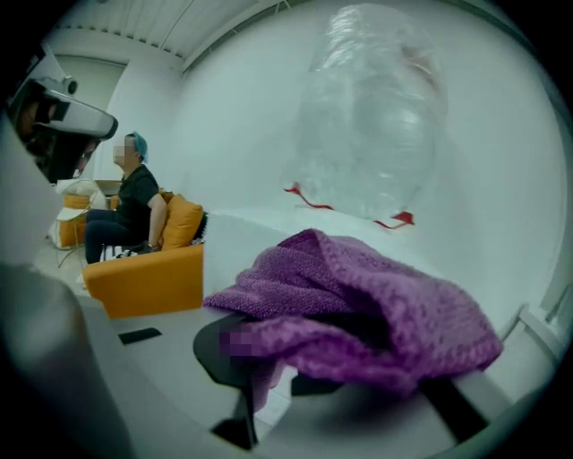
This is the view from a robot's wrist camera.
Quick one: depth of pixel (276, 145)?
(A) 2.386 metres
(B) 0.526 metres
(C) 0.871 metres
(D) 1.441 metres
(B)
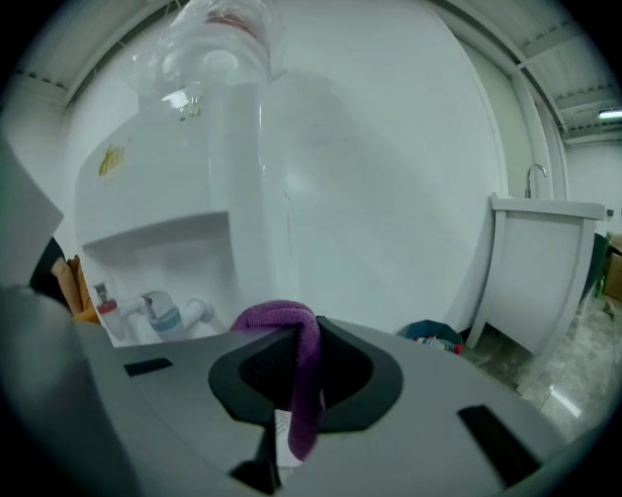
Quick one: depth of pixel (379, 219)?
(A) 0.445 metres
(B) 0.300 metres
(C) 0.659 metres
(A)
